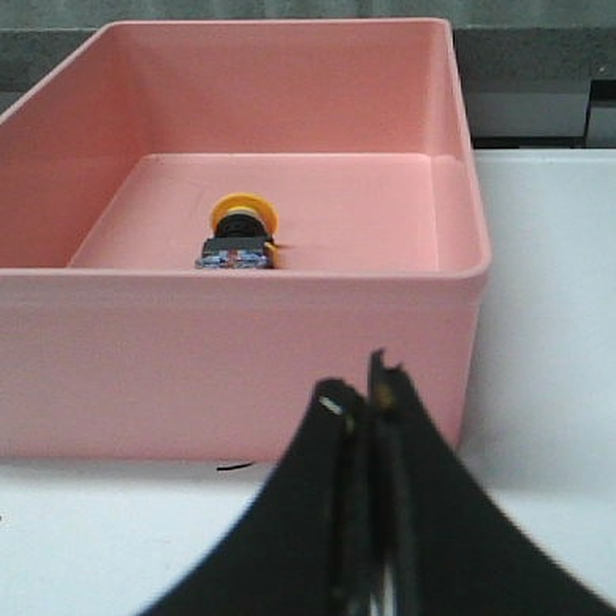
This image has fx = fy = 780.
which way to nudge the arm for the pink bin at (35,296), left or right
left
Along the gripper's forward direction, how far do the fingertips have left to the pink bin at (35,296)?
6.1 in
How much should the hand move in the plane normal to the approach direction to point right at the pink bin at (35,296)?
4.6 in left, then 2.1 in down
